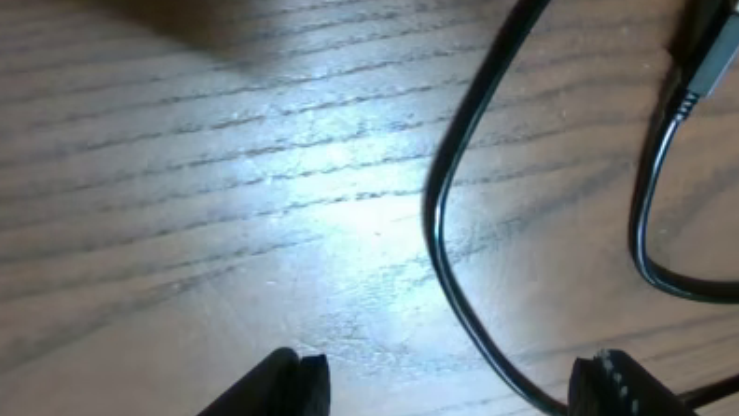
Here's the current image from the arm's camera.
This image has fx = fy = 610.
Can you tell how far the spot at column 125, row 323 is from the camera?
about 16.2 centimeters
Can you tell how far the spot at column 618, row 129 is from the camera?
about 15.2 centimeters
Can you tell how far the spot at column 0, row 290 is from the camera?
about 15.0 centimeters
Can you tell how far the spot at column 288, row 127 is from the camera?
about 13.8 centimeters
